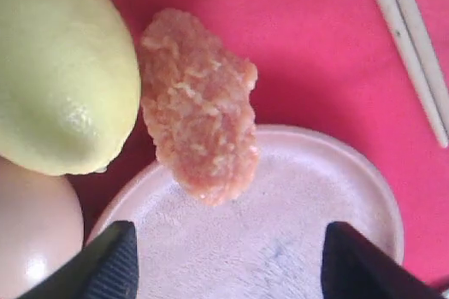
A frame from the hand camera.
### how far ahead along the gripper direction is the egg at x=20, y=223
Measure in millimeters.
17

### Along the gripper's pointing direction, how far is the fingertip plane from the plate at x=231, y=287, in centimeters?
6.2

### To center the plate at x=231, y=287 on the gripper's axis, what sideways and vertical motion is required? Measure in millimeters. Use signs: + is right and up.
1, -64

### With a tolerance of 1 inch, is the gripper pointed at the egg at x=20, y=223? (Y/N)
N

